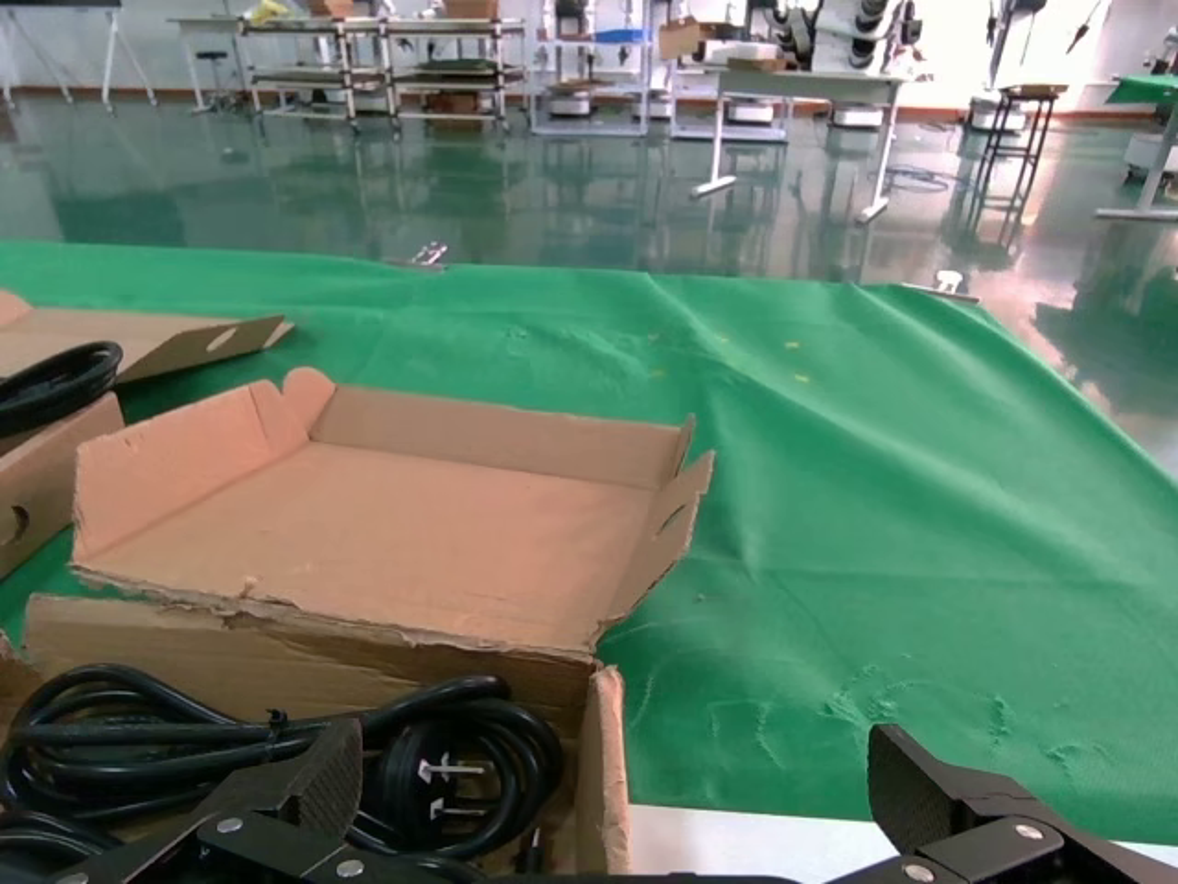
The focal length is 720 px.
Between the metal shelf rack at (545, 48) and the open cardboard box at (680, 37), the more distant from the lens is the metal shelf rack.
